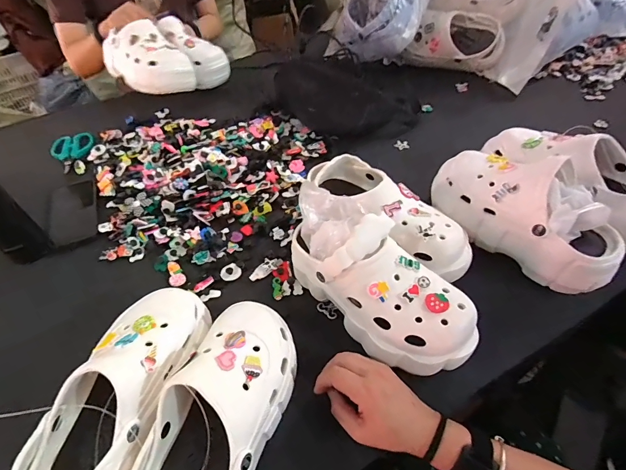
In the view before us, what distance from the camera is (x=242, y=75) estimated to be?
101.1 cm

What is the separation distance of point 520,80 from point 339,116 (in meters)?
0.405

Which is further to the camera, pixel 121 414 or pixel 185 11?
pixel 185 11

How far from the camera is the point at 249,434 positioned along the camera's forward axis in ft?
1.057

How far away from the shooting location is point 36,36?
2.017m

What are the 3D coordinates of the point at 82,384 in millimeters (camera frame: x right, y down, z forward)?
(-249, 162, 373)

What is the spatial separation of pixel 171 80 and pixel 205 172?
263 millimetres

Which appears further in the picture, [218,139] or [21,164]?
[21,164]

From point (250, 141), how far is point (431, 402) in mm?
580

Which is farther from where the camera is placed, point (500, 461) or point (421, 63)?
point (421, 63)

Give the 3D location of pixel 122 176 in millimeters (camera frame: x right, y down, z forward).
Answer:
(-356, -106, 684)

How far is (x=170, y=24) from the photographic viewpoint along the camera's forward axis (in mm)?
835

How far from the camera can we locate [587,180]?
1.608ft

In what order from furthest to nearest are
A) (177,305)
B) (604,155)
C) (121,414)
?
(604,155)
(177,305)
(121,414)

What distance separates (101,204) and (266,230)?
1.045 feet

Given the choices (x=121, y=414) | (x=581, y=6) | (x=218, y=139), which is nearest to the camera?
(x=121, y=414)

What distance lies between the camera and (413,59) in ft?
2.937

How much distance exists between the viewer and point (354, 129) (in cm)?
74.1

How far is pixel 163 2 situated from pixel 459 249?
1.104 m

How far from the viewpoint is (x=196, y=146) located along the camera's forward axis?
0.722 metres

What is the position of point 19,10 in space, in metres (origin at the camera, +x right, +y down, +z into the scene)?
(-1.508, -1.138, 1.956)

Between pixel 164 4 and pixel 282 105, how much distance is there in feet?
1.951

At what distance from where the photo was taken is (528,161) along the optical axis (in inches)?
21.71
